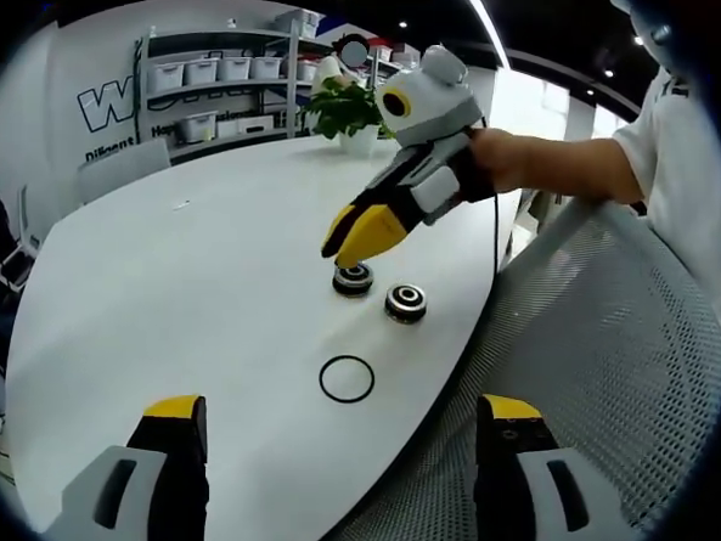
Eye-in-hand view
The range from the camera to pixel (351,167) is 28.8 inches.
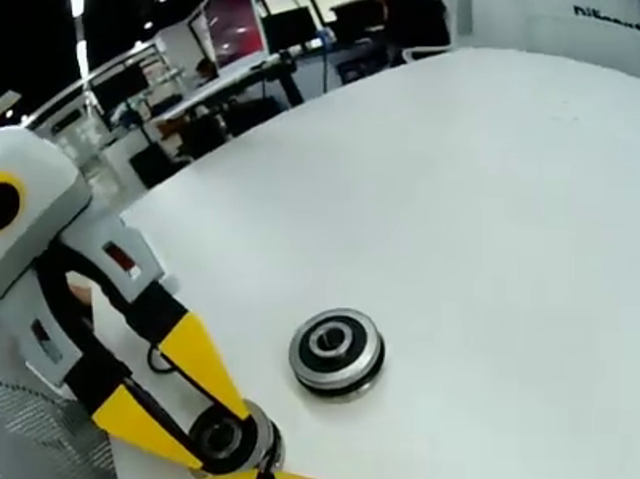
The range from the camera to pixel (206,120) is 132.6 inches.
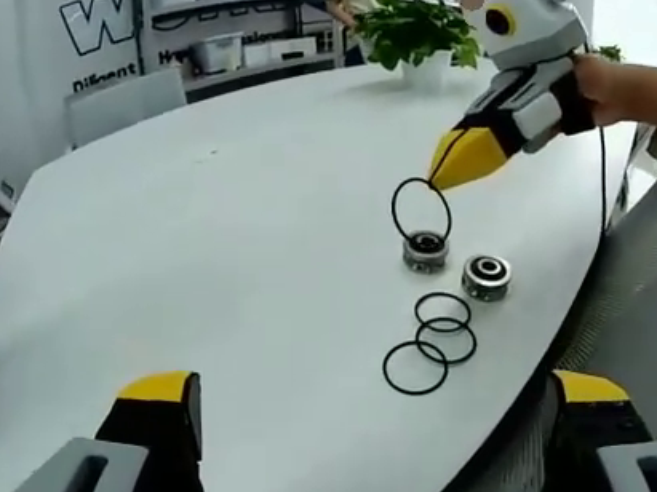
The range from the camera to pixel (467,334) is 9.0 inches.
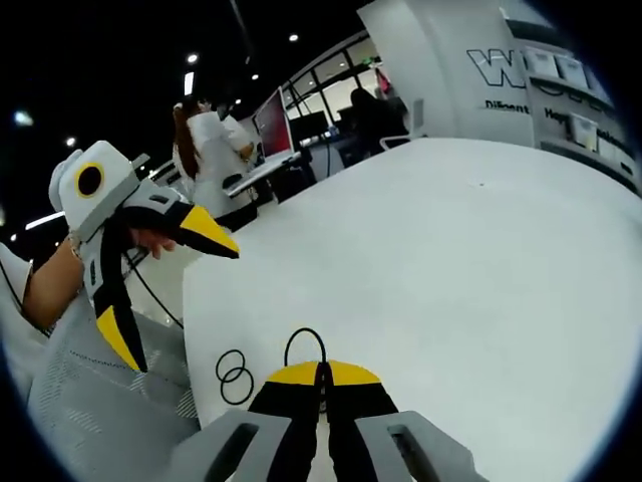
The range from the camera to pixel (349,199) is 18.1 inches.
